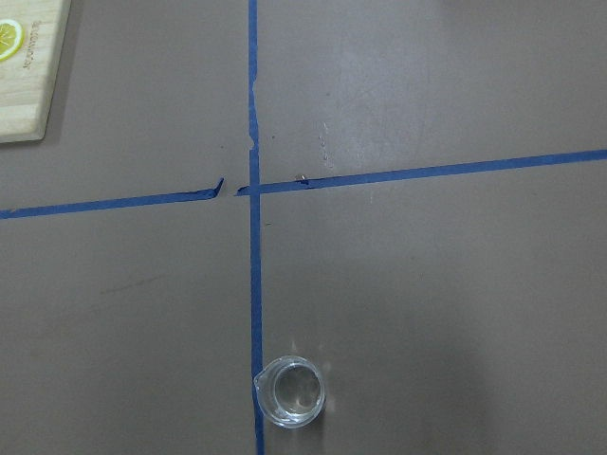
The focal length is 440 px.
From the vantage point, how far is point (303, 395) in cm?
37.1

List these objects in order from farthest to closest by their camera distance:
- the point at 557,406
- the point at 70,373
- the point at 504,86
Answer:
the point at 504,86, the point at 70,373, the point at 557,406

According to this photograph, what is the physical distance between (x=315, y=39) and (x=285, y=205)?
0.199 meters

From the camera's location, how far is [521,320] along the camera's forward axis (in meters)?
0.372

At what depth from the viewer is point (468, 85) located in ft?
1.468

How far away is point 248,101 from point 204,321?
0.768 feet

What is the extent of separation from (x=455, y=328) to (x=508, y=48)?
0.296 m

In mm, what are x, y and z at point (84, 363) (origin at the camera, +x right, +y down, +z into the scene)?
(-201, 126, 401)

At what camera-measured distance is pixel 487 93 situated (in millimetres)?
442

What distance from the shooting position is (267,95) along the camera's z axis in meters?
0.471

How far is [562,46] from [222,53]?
0.362m

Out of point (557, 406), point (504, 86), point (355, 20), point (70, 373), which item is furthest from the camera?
point (355, 20)

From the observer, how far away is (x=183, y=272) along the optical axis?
1.373ft

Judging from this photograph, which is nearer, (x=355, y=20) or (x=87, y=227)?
(x=87, y=227)

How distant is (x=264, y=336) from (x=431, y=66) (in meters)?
0.322

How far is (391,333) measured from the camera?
1.247 feet

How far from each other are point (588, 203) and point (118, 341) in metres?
0.448

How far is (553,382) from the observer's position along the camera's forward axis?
0.355 m

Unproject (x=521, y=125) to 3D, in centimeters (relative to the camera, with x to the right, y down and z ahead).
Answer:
(21.1, -9.8, 42.8)

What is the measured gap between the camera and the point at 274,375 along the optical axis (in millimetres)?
377

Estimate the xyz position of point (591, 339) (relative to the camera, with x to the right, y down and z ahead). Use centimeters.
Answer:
(23.7, 9.4, 36.2)

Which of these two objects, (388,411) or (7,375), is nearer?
(388,411)
